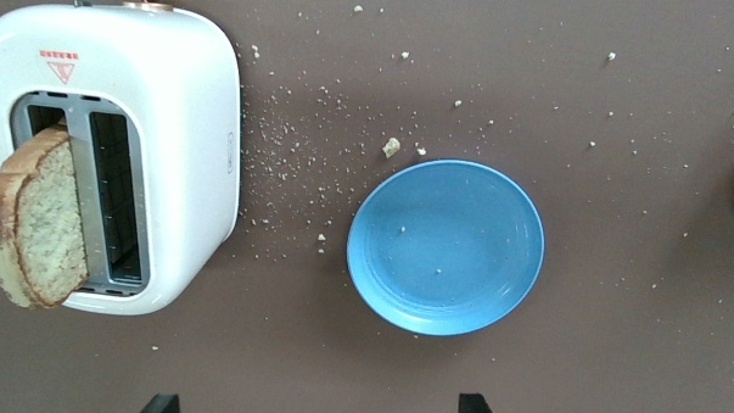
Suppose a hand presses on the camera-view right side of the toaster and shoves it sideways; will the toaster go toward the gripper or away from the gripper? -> away from the gripper
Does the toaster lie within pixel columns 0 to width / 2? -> yes
